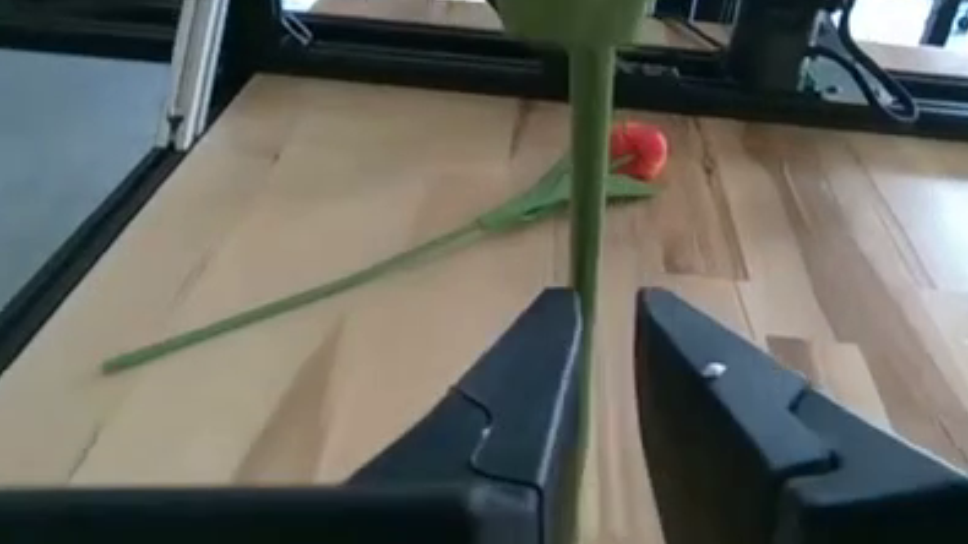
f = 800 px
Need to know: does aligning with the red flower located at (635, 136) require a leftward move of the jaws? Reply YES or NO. NO
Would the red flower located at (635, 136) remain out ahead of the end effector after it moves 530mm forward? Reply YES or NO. NO
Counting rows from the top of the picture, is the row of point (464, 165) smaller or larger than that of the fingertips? smaller
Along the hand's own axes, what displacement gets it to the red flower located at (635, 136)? 43mm to the right, then 79mm down, then 349mm forward
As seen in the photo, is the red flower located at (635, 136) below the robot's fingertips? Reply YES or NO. NO
